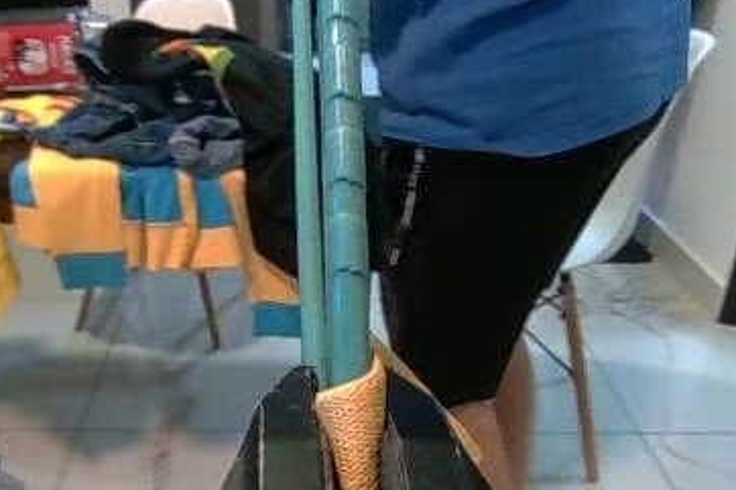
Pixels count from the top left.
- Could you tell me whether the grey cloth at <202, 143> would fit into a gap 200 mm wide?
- Yes.
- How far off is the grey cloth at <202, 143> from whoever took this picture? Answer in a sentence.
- The camera's distance to the grey cloth at <202, 143> comes out to 976 mm.
